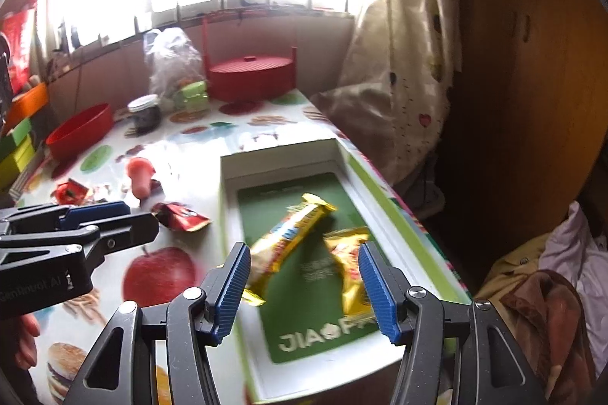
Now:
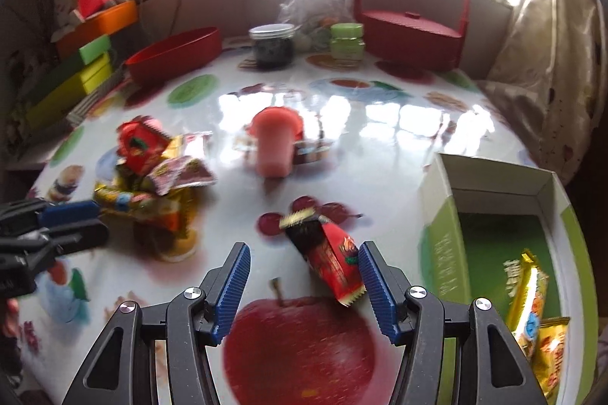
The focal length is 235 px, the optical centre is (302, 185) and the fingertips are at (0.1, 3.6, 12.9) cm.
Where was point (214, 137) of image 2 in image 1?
[112, 186]
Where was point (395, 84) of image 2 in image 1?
[228, 120]
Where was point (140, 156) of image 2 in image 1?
[71, 200]
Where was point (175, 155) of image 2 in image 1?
[91, 199]
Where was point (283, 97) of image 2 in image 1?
[150, 151]
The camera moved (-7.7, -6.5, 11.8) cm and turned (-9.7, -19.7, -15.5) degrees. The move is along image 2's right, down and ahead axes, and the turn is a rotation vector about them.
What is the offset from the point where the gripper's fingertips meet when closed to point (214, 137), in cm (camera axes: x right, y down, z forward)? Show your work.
In image 1: (112, 186)
Lens distortion: too large to triangulate
Depth: about 21.6 cm
Right of the camera: about -8.7 cm
Down from the camera: about -4.7 cm
From the fingertips = (right, down, depth) - fingertips = (-8.7, -4.7, 21.6) - (0.1, 3.6, 12.9) = (-8.8, -8.3, 8.7) cm
Between the fingers? no
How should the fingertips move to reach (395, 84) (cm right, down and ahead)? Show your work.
In image 1: (228, 120)
Lens distortion: too large to triangulate
Depth: about 27.9 cm
Right of the camera: about 12.6 cm
Down from the camera: about -13.7 cm
From the fingertips = (right, down, depth) - fingertips = (12.6, -13.7, 27.9) - (0.1, 3.6, 12.9) = (12.5, -17.3, 15.0) cm
Between the fingers? no
